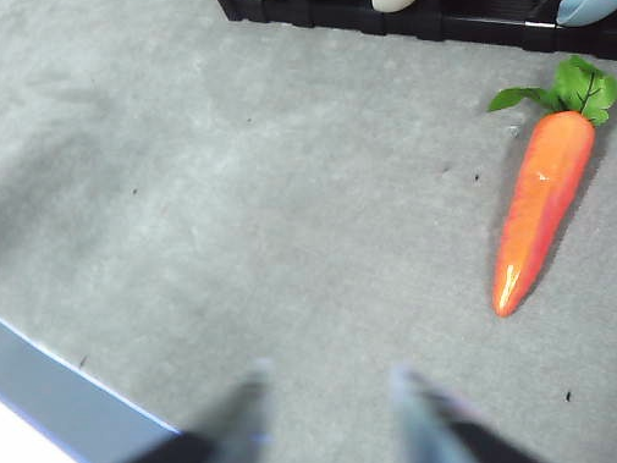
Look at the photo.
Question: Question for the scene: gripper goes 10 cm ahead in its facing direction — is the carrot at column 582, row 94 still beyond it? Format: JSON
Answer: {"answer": true}

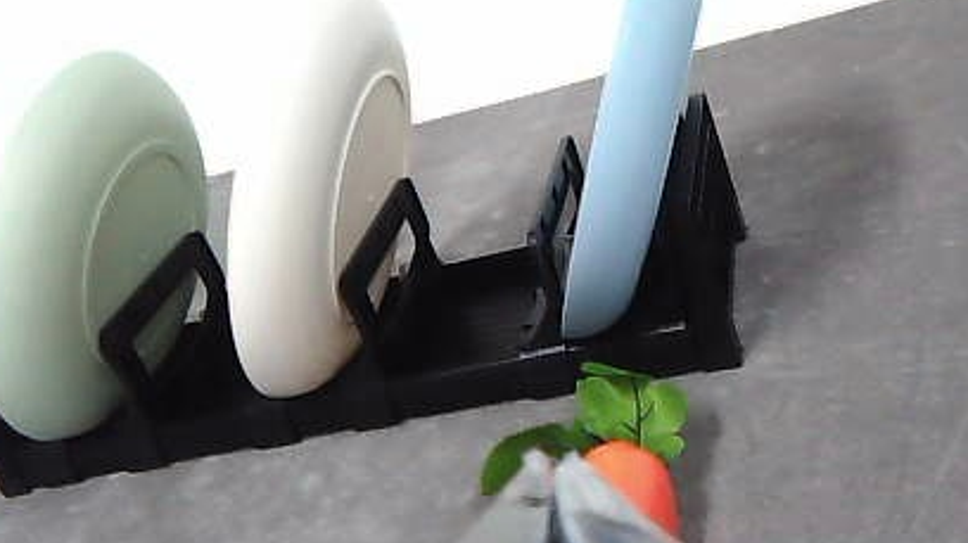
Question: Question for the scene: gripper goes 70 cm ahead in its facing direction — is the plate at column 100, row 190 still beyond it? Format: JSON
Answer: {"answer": false}

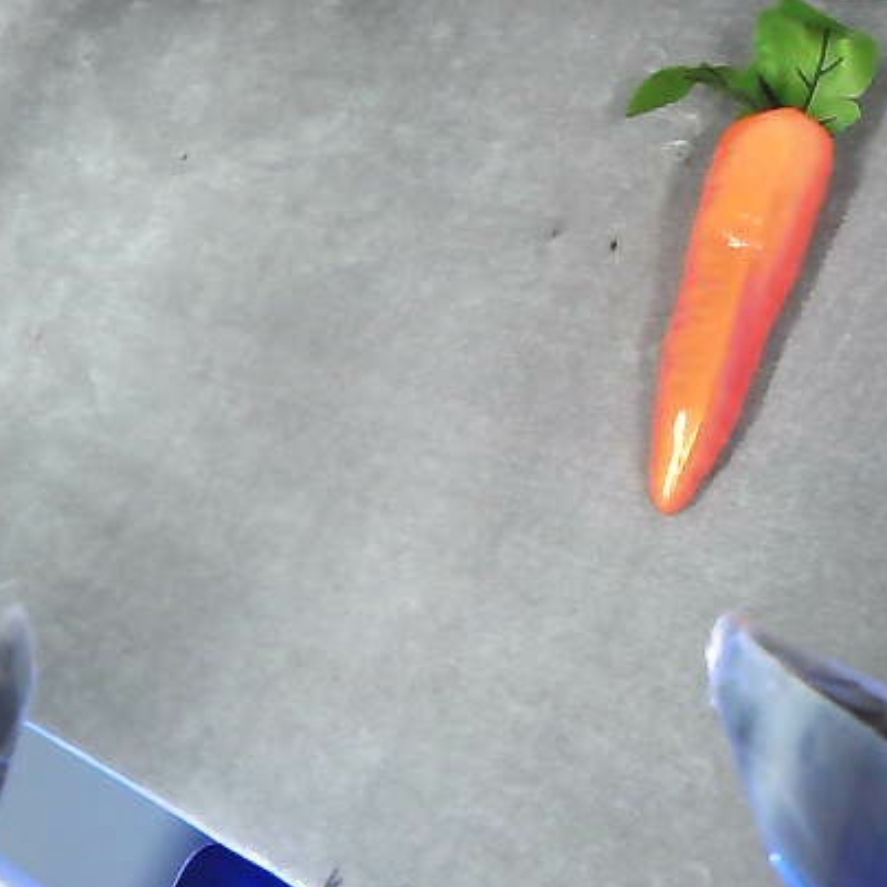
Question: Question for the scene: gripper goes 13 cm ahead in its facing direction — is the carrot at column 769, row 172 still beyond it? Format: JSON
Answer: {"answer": true}

